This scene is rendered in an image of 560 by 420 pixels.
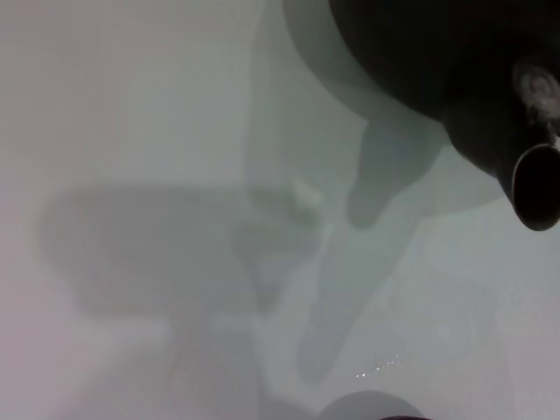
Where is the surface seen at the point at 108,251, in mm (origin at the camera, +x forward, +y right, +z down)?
(200, -62, 15)

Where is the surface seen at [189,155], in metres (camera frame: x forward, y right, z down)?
(0.209, -0.033, -0.022)

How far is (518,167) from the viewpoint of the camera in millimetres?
130

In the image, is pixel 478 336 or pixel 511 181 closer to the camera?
pixel 511 181

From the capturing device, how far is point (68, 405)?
0.615 feet

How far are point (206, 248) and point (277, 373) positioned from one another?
0.05 m

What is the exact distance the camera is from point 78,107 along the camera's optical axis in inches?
8.37

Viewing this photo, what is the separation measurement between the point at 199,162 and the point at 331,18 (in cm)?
8.2

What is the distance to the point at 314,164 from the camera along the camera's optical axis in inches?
8.21

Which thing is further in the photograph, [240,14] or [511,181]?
[240,14]

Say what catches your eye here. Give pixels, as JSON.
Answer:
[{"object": "teapot", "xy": [421, 52]}]

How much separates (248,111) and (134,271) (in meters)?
0.08

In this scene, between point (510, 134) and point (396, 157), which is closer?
point (510, 134)

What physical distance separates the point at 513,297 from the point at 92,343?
6.07 inches

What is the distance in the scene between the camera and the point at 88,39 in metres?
0.22

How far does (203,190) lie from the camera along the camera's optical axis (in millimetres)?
205

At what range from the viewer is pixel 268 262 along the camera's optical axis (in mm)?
199

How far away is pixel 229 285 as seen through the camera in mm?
197
